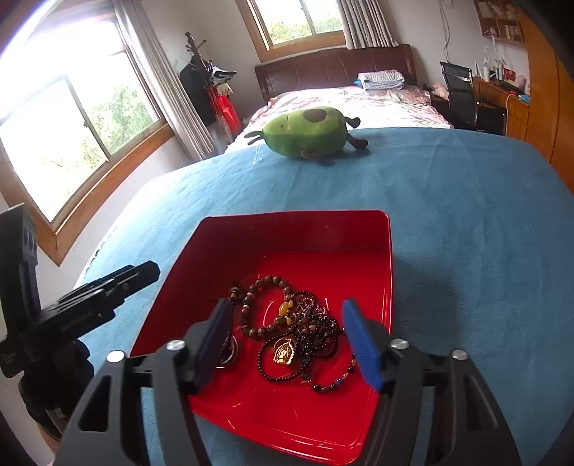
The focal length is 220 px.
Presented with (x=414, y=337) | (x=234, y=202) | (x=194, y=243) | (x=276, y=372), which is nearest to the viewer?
(x=414, y=337)

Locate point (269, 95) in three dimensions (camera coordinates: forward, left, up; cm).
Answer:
(221.2, 20.2, 178.6)

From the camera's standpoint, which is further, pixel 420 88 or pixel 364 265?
pixel 420 88

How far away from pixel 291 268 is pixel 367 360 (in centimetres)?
20.8

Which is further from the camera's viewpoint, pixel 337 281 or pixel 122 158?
pixel 122 158

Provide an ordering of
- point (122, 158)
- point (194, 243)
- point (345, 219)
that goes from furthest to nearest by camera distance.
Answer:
point (122, 158) > point (194, 243) > point (345, 219)

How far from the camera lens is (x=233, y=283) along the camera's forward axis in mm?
292

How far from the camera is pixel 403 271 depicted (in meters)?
0.228

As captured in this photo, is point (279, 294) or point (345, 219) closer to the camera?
point (345, 219)

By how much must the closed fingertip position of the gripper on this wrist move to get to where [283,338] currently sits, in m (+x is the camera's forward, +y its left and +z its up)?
(0.088, 0.004, -0.063)

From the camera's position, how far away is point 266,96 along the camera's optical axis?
86.97 inches

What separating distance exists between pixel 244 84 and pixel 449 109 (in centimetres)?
229.5

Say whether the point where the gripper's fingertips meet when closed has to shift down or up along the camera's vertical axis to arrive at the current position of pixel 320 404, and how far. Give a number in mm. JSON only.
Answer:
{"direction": "down", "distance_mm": 115}

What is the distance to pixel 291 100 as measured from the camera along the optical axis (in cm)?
187.9

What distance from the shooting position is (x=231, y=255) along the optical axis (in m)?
0.329

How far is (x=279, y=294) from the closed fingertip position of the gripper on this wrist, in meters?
0.136

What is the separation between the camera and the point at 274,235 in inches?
11.37

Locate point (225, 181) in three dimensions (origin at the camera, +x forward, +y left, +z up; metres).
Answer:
(0.510, 0.151, 0.154)

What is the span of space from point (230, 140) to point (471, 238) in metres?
2.342

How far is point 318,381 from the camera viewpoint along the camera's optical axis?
18.2 centimetres

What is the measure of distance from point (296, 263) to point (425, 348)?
188 mm

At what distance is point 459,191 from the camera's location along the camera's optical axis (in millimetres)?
269

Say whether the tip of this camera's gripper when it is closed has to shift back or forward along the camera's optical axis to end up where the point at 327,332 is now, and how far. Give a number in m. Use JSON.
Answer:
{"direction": "forward", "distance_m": 0.076}

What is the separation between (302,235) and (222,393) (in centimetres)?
21.3

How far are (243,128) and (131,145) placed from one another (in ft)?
3.957

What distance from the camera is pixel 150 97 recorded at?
1370 millimetres

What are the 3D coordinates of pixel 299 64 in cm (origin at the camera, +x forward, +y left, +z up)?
(184.9, -14.5, 200.2)
